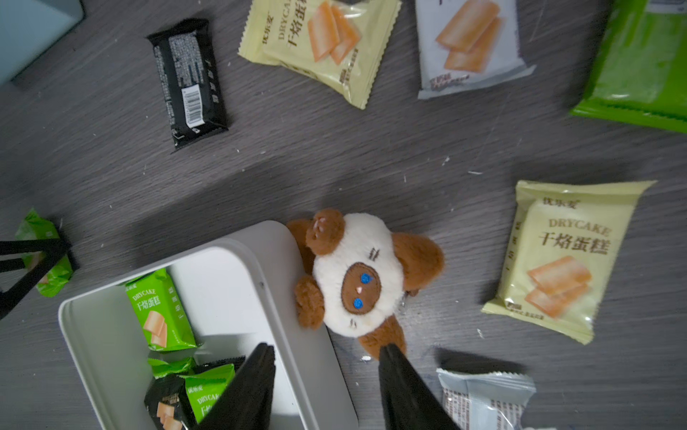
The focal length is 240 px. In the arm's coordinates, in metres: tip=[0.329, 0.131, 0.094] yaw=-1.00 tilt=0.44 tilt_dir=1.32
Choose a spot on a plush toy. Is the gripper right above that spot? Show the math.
Plush toy: at (368, 264)
Where the gripper would land: (360, 297)
Error right in the image ≈ 0.004 m
Error up in the image ≈ 0.019 m
Image right, in the arm's axes = (cos(yaw), sin(yaw)) = (cos(-1.00), sin(-1.00)) = (0.540, -0.841)
Image up, in the arm's axes = (-sin(yaw), cos(yaw)) = (0.841, 0.540)
Move = error right × image right + error up × image up = 0.004 × (0.540, -0.841) + 0.019 × (0.841, 0.540) = (0.018, 0.007) m
Goal = tip + move = (0.329, 0.131) + (0.018, 0.007) = (0.347, 0.138) m
Distance to move = √(0.018² + 0.007²) = 0.019 m
Lined up (within 0.02 m)? 0.019 < 0.02, so yes
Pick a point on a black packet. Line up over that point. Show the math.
Black packet: at (182, 45)
Where the gripper would land: (360, 297)
Error right in the image ≈ -0.134 m
Error up in the image ≈ 0.150 m
Image right, in the arm's axes = (cos(yaw), sin(yaw)) = (cos(-1.00), sin(-1.00)) = (0.540, -0.841)
Image up, in the arm's axes = (-sin(yaw), cos(yaw)) = (0.841, 0.540)
Move = error right × image right + error up × image up = -0.134 × (0.540, -0.841) + 0.150 × (0.841, 0.540) = (0.054, 0.194) m
Goal = tip + move = (0.329, 0.131) + (0.054, 0.194) = (0.383, 0.325) m
Distance to move = √(0.054² + 0.194²) = 0.201 m
Lined up already (within 0.02 m)? 0.201 ≥ 0.02, so no
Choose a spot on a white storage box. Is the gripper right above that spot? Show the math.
White storage box: at (237, 276)
Where the gripper would land: (360, 297)
Error right in the image ≈ -0.112 m
Error up in the image ≈ -0.013 m (as if seen from straight overhead; perspective puts the point's pixel above the landing spot)
Image right, in the arm's axes = (cos(yaw), sin(yaw)) = (cos(-1.00), sin(-1.00)) = (0.540, -0.841)
Image up, in the arm's axes = (-sin(yaw), cos(yaw)) = (0.841, 0.540)
Move = error right × image right + error up × image up = -0.112 × (0.540, -0.841) + (-0.013) × (0.841, 0.540) = (-0.071, 0.087) m
Goal = tip + move = (0.329, 0.131) + (-0.071, 0.087) = (0.258, 0.218) m
Distance to move = √((-0.071)² + 0.087²) = 0.112 m
Lined up (within 0.02 m)? 0.112 ≥ 0.02, so no
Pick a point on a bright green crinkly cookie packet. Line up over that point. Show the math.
Bright green crinkly cookie packet: at (58, 272)
Where the gripper would land: (360, 297)
Error right in the image ≈ -0.308 m
Error up in the image ≈ -0.024 m (as if seen from straight overhead; perspective puts the point's pixel above the landing spot)
Image right, in the arm's axes = (cos(yaw), sin(yaw)) = (cos(-1.00), sin(-1.00)) = (0.540, -0.841)
Image up, in the arm's axes = (-sin(yaw), cos(yaw)) = (0.841, 0.540)
Move = error right × image right + error up × image up = -0.308 × (0.540, -0.841) + (-0.024) × (0.841, 0.540) = (-0.187, 0.246) m
Goal = tip + move = (0.329, 0.131) + (-0.187, 0.246) = (0.142, 0.377) m
Distance to move = √((-0.187)² + 0.246²) = 0.309 m
Lined up already (within 0.02 m)? 0.309 ≥ 0.02, so no
